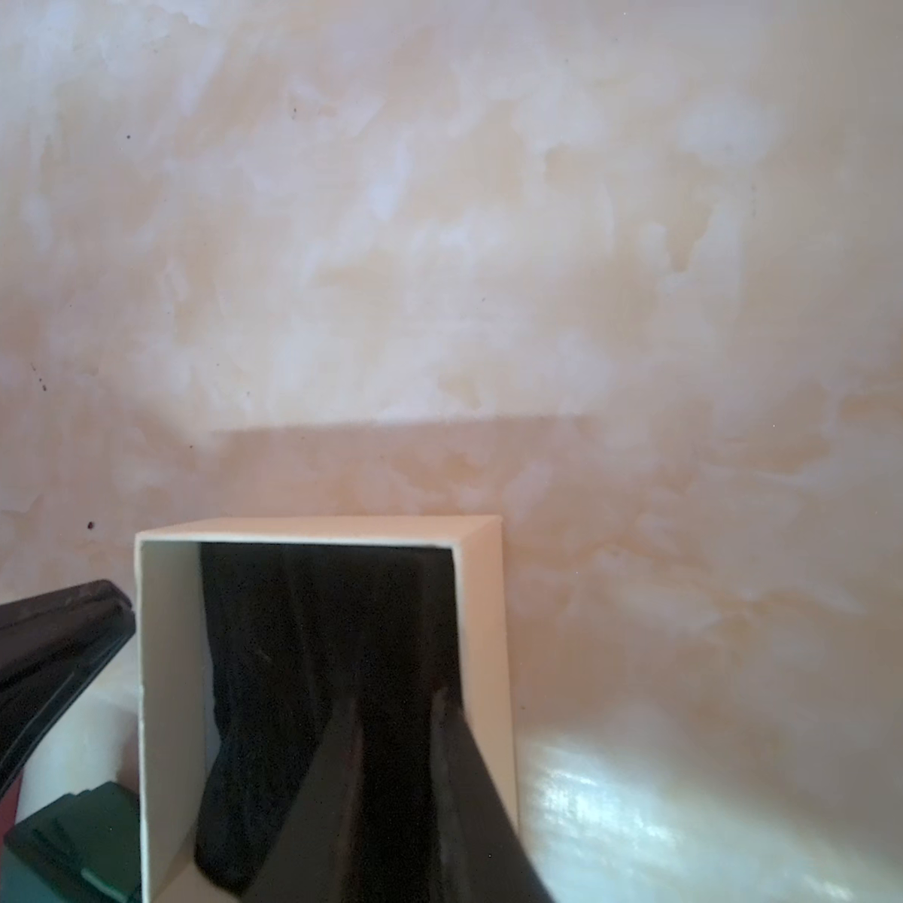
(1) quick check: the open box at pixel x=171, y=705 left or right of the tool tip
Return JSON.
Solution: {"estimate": "left"}
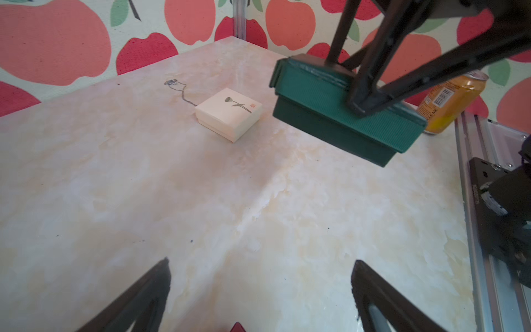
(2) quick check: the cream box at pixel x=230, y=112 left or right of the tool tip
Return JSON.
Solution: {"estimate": "left"}
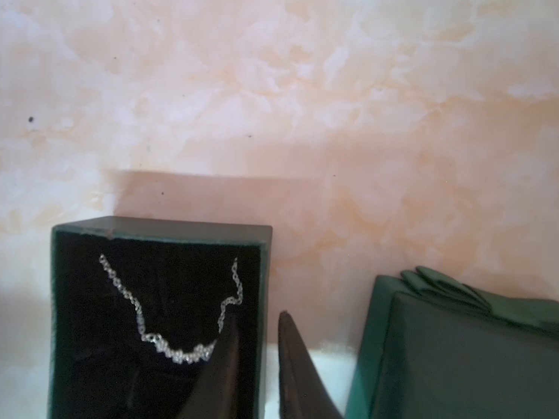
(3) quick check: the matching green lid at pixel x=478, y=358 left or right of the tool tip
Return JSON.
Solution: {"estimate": "right"}
